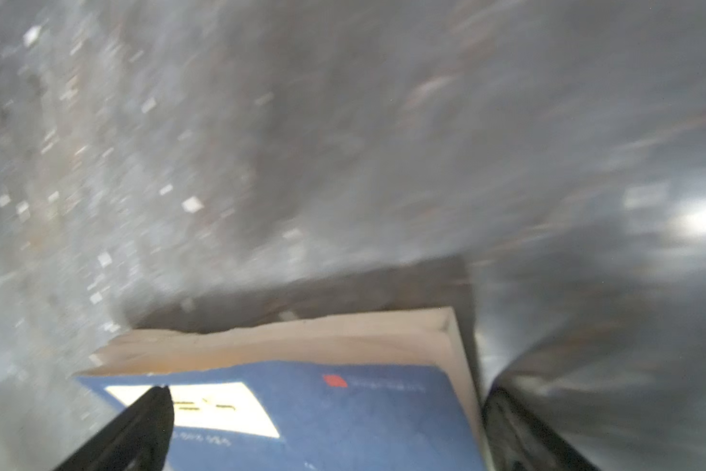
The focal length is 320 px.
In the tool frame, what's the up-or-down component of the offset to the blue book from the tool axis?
0.029 metres down
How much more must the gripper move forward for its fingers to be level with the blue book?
0.010 metres
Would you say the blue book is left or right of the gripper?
left
